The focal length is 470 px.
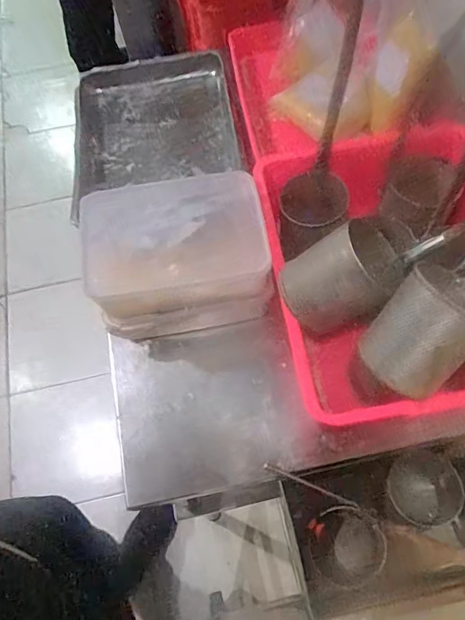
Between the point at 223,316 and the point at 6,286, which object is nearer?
the point at 223,316

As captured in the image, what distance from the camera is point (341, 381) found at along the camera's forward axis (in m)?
0.652

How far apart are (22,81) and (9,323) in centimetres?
122.6

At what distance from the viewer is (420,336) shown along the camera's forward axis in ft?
1.531

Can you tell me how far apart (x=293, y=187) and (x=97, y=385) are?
48.38 inches

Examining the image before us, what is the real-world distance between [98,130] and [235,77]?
28.4cm

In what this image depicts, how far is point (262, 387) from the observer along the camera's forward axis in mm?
668

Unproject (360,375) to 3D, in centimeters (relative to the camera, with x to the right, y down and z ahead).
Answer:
(17.8, 9.2, 64.3)

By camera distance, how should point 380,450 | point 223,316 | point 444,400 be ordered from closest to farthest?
point 444,400 < point 380,450 < point 223,316

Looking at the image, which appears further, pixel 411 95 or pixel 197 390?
pixel 411 95

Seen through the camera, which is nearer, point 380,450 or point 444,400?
point 444,400

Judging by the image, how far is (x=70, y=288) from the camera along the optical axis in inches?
70.67

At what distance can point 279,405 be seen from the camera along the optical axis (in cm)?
65.1

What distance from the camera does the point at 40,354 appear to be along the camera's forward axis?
1738 mm

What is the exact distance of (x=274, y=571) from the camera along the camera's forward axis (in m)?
1.378

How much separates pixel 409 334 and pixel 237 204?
292mm

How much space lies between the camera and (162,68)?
3.050 ft

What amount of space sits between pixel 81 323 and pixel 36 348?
195 mm

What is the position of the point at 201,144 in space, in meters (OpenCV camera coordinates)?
(-0.057, -0.303, 0.890)

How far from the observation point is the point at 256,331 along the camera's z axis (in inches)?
27.62

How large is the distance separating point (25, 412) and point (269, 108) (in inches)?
52.20

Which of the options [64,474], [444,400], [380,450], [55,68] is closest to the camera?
[444,400]

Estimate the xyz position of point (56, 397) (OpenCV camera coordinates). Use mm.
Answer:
(-625, 314, 1665)
